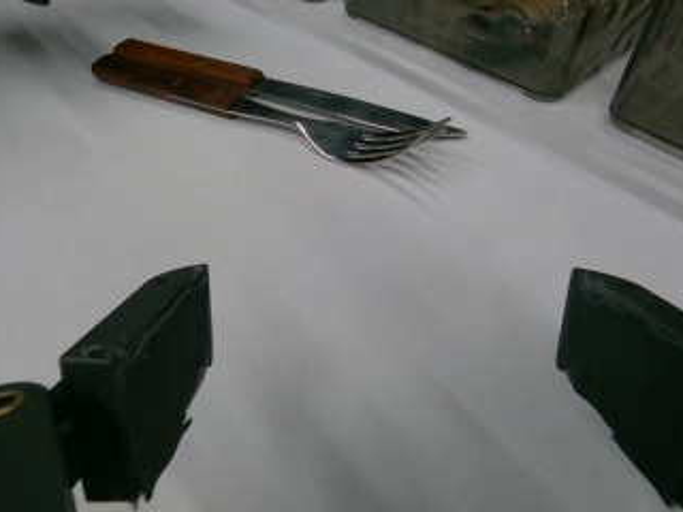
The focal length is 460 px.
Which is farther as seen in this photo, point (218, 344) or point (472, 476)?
point (218, 344)

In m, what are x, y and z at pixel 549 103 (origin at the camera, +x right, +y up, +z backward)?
(0.095, 0.069, -0.211)

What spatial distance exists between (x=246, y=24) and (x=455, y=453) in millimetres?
273

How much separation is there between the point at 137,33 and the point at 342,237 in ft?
0.742

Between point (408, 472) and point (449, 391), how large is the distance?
0.025m

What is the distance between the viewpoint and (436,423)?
0.127 meters

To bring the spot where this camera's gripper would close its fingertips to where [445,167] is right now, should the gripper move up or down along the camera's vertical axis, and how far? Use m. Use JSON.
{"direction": "up", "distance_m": 0.045}

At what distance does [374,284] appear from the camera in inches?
6.21

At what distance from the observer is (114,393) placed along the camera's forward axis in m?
0.061

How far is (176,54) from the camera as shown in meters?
0.250

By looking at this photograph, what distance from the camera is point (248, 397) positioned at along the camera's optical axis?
5.37 inches

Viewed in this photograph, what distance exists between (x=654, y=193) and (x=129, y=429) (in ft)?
0.617

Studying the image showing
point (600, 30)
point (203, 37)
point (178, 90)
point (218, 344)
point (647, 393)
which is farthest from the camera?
point (203, 37)

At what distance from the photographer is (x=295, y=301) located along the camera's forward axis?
0.156 metres

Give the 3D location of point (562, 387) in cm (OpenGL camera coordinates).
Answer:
(6.2, -3.7, -13.0)

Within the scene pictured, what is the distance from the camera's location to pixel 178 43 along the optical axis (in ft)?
0.923

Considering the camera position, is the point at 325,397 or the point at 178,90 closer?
the point at 325,397

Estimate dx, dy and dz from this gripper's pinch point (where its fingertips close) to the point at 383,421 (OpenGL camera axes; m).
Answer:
(0.003, -0.037, -0.017)

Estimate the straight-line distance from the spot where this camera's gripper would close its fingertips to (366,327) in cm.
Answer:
3.8

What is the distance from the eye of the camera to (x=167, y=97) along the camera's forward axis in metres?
0.234

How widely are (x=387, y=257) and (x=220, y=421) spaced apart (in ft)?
0.251

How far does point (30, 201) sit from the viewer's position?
201mm

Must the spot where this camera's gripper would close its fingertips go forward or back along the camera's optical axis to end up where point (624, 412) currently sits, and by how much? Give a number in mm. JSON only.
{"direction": "back", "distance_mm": 33}

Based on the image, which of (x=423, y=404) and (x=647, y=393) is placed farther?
(x=423, y=404)

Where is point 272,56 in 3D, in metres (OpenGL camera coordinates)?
(-0.039, 0.113, -0.261)

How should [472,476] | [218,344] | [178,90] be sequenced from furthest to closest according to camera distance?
[178,90], [218,344], [472,476]

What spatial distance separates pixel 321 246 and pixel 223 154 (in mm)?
74
